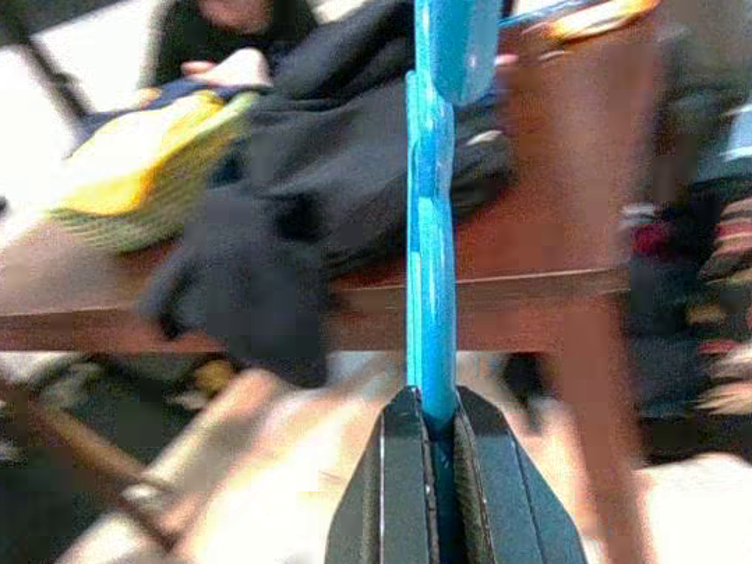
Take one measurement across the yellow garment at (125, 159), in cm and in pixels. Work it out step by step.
Physical size ≈ 16.5 cm
Edges: (74, 211), (191, 95)
Size in pixels = √((191 - 74)² + (211 - 95)²) = 165 px
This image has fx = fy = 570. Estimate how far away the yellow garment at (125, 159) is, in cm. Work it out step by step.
Depth = focal length · physical size / size in pixels = 570 · 16.5 / 165 = 57.0 cm
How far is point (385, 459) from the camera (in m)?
0.081
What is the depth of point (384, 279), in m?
0.355
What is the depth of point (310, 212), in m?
0.372
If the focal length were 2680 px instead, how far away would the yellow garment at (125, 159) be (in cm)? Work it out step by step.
Depth = focal length · physical size / size in pixels = 2680 · 16.5 / 165 = 268.0 cm
